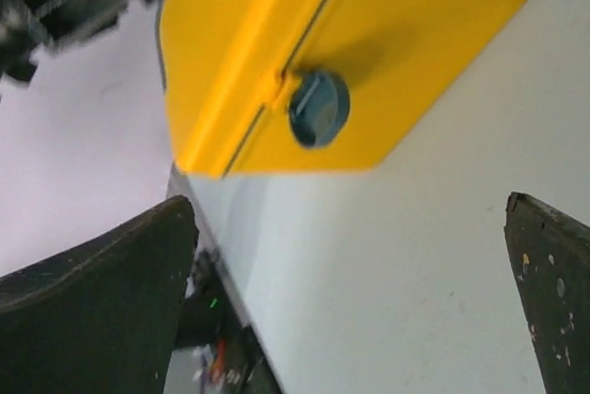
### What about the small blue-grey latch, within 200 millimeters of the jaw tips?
Yes.

